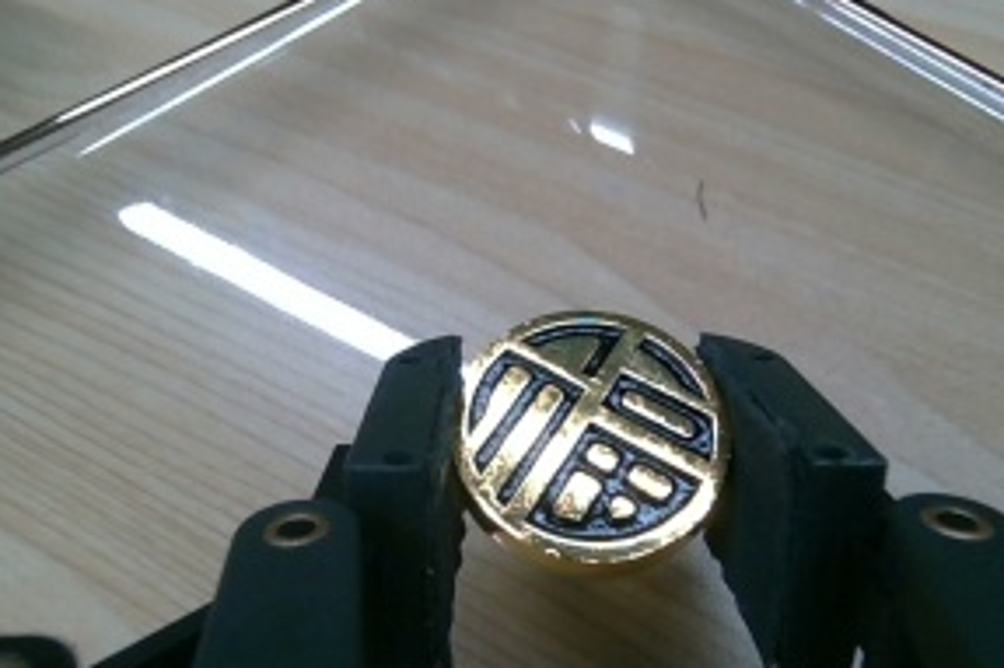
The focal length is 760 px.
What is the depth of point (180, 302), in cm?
14.8
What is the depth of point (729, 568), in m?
0.09
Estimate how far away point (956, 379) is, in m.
0.13
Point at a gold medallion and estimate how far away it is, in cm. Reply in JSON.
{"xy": [592, 438], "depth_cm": 8.5}
